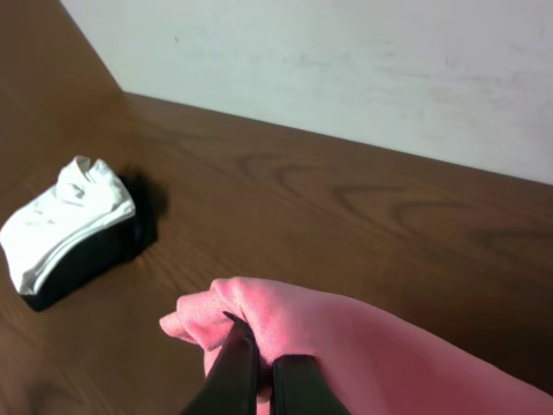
Give me the range from the camera to the surface at <509, 28>. In millimetres, please.

368

What's the range from the camera to the surface at <300, 131>, in millimetres?

674

Is the surface at <153, 95> more than 1200 millimetres from where the picture was taken? Answer yes or no.

No

Give the depth of the surface at <232, 258> relative to the camera. In millimetres, please.

547

Distance from the surface at <333, 24> to the surface at <318, 82>, in millimetres?

100

What's the distance to the surface at <318, 82> from the camera position, in millimetres?

564

Can you tell how far the surface at <333, 24> is from the camera, in millimetres?

476

